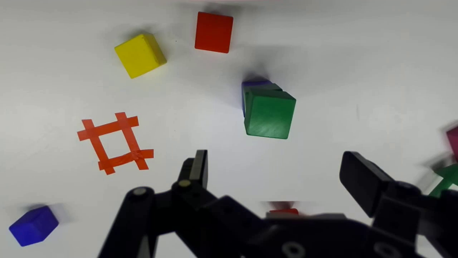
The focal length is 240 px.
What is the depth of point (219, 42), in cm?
35.2
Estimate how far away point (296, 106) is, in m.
0.43
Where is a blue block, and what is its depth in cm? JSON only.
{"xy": [35, 225], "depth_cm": 46.2}
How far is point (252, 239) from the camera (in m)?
0.07
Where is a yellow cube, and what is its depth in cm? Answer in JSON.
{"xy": [139, 52], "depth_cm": 35.6}
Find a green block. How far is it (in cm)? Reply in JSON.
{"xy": [271, 104], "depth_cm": 27.7}
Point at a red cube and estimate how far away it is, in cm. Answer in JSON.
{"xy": [213, 32], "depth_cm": 34.8}
